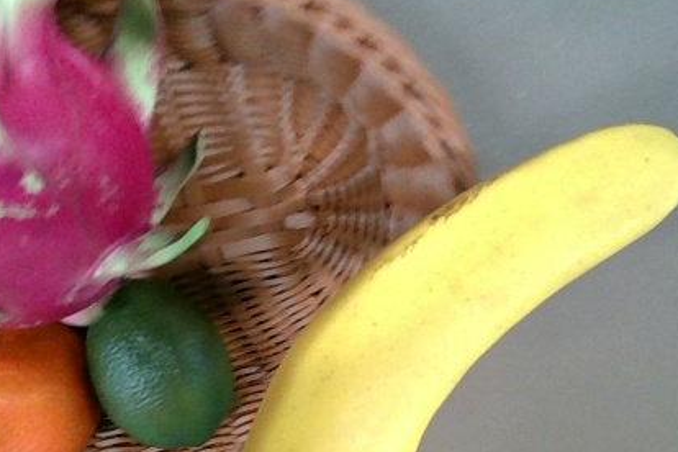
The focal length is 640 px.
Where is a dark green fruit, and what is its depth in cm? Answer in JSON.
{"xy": [162, 369], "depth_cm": 27.0}
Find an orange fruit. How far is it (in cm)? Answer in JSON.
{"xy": [13, 402], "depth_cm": 26.6}
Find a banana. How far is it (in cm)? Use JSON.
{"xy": [431, 379], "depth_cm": 13.9}
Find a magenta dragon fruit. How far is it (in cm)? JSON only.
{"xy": [4, 197], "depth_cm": 19.2}
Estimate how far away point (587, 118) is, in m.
0.326
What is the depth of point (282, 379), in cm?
13.9
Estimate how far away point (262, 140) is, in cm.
29.5
